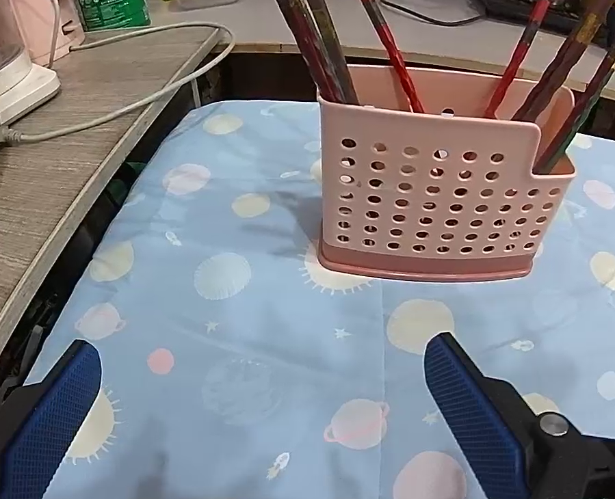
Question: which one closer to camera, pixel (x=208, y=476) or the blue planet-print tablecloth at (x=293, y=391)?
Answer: pixel (x=208, y=476)

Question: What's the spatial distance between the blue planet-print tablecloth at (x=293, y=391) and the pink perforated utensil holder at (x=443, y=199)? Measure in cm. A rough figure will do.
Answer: 16 cm

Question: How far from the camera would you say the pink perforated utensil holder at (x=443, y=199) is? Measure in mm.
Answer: 266 mm

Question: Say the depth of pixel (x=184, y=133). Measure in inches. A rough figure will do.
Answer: 18 in

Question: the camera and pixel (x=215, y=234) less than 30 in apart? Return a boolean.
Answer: true

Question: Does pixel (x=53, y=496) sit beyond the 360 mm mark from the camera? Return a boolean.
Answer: false

